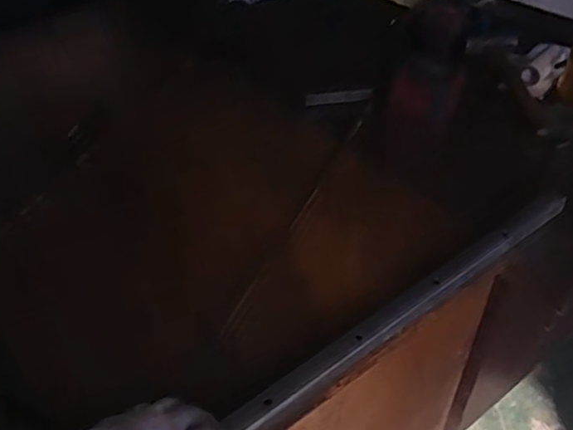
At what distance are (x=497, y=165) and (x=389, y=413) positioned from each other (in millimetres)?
423

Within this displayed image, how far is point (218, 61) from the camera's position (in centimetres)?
140.7

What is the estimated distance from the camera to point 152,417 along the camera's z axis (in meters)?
0.496

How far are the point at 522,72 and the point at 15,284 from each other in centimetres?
95.1

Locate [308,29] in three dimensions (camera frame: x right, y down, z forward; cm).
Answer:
(5.0, -44.8, 146.4)

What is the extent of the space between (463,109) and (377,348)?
20.08 inches

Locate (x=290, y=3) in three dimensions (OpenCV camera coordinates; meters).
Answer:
(0.006, -0.527, 1.508)

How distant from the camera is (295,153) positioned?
3.563 ft

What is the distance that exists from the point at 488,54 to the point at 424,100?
25.5 cm

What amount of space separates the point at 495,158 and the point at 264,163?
38.0cm

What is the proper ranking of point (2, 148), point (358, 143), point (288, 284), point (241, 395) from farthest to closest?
point (2, 148)
point (358, 143)
point (288, 284)
point (241, 395)

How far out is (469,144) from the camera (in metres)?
0.994

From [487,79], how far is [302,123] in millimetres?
340

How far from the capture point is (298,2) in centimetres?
150.5

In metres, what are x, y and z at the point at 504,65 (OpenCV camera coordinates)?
(0.405, -0.278, 1.168)

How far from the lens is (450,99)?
40.82 inches

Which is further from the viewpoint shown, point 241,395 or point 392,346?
point 392,346

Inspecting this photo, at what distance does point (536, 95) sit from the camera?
1.119 m

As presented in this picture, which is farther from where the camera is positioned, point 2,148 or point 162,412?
point 2,148

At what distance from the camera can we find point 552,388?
154.1 cm

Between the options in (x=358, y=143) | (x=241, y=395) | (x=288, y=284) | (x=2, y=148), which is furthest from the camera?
(x=2, y=148)

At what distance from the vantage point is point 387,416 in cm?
89.4

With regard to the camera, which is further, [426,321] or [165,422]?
[426,321]
